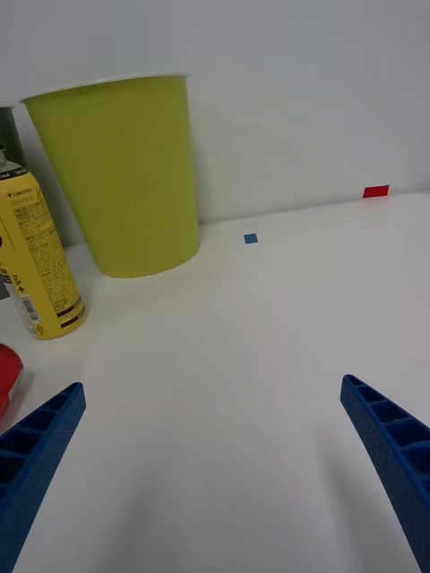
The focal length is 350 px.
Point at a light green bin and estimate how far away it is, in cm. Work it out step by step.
Location: (125, 174)
Endpoints: (103, 83), (129, 278)
Apparent size = √((129 - 103)² + (278 - 83)²) = 197 px
True size ≈ 22.9 cm
Depth = focal length · true size / apparent size = 350 · 22.9 / 197 = 40.7 cm
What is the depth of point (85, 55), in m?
0.490
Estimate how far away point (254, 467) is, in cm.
21.2
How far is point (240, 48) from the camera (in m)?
0.498
